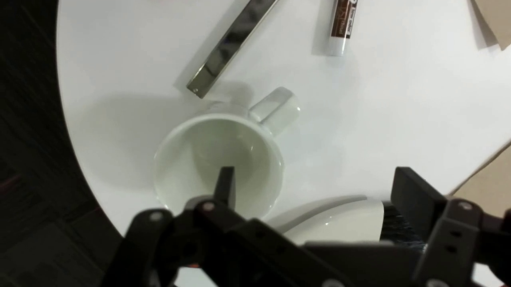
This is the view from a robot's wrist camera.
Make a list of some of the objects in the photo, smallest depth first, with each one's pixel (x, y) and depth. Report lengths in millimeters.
- metal bar: [254, 12]; 241 mm
- marker pen: [343, 16]; 245 mm
- white mug: [189, 161]; 247 mm
- white ceramic dish: [359, 221]; 297 mm
- brown cardboard piece: [489, 188]; 319 mm

